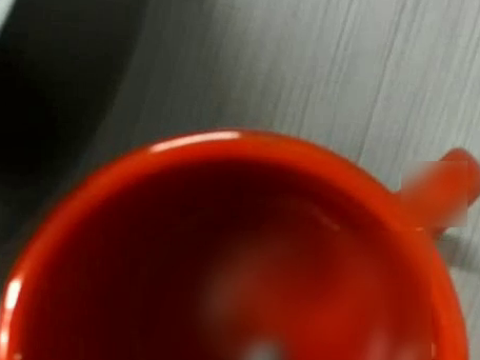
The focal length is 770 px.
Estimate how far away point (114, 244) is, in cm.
16.9
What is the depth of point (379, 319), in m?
0.199
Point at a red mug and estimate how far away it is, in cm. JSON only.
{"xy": [228, 242], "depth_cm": 19.7}
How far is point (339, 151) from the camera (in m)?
0.217
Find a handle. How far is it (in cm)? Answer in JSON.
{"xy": [448, 184], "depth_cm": 20.5}
